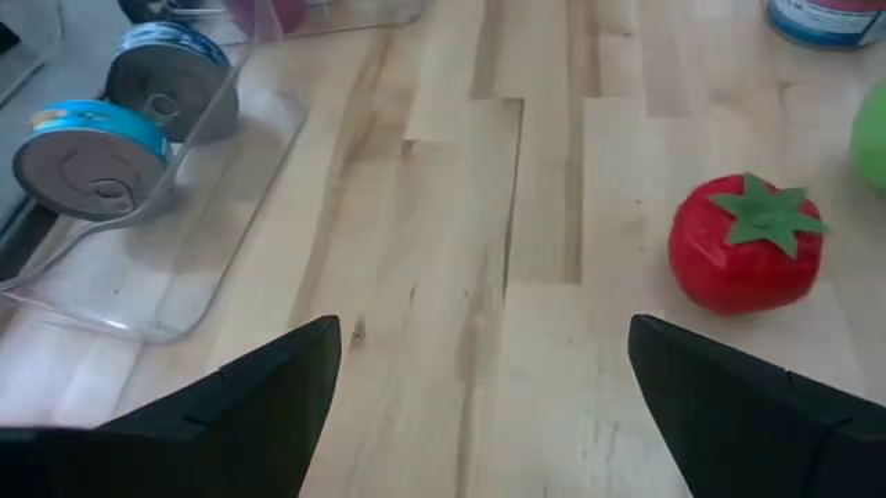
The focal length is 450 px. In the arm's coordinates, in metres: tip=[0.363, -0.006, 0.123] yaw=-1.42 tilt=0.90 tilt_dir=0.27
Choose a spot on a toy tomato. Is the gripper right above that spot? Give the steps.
Toy tomato: at (749, 227)
Spot straight below the gripper: (508, 429)
Error right in the picture ≈ 0.114 m
Error up in the picture ≈ 0.073 m
Picture right, in the arm's axes = (cos(yaw), sin(yaw)) = (cos(-1.42), sin(-1.42)) = (0.150, -0.989)
Picture up, in the arm's axes = (-sin(yaw), cos(yaw)) = (0.989, 0.150)
Move = error right × picture right + error up × picture up = 0.114 × (0.150, -0.989) + 0.073 × (0.989, 0.150) = (0.089, -0.102) m
New position = tip + move = (0.363, -0.006) + (0.089, -0.102) = (0.452, -0.108) m
Length of the move = √(0.089² + (-0.102)²) = 0.135 m
Lined up (within 0.02 m)? 0.135 ≥ 0.02, so no
